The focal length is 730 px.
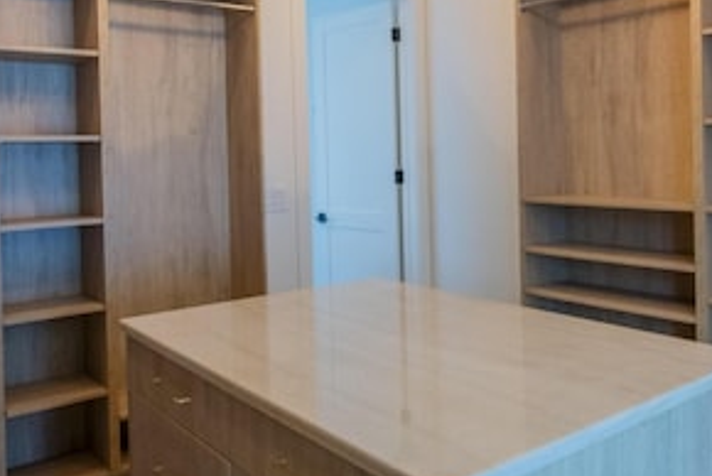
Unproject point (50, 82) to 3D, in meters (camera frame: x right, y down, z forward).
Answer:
(-1.27, -0.66, 3.01)

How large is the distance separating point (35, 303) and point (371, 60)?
7.99 ft

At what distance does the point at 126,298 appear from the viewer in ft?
10.8

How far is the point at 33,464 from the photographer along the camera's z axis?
123 inches

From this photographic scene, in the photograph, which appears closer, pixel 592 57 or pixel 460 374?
pixel 460 374

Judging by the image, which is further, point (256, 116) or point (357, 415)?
point (256, 116)

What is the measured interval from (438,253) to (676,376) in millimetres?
2909

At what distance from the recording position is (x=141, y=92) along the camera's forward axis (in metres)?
3.27

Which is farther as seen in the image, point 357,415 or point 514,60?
point 514,60

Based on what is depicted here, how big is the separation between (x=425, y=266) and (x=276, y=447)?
3.02 m

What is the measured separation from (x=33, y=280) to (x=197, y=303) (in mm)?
736

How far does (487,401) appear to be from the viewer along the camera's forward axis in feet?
4.49

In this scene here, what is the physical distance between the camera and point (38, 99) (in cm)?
299

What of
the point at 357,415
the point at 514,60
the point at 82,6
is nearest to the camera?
the point at 357,415

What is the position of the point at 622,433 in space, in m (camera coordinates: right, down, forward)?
(0.46, 0.33, 1.30)

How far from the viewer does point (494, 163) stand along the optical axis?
3.93 metres

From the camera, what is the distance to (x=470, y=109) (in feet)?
13.2

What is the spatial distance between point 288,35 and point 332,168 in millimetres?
1493

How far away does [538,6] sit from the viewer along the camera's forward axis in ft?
10.8

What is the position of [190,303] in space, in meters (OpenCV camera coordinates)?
(-0.77, 0.29, 3.49)

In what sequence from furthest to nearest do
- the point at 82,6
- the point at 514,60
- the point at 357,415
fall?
the point at 514,60 > the point at 82,6 > the point at 357,415

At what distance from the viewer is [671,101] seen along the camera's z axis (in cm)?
302

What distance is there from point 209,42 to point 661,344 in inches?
99.5
